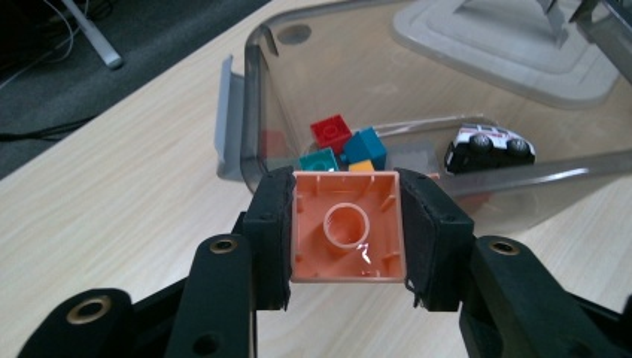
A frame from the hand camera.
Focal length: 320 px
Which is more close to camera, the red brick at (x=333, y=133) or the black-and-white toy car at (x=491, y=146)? The black-and-white toy car.
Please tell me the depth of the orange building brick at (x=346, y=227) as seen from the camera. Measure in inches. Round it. Approx. 4 in.
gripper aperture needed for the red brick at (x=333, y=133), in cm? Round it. Approx. 3 cm.
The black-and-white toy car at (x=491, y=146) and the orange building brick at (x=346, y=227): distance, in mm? Approx. 204 mm.
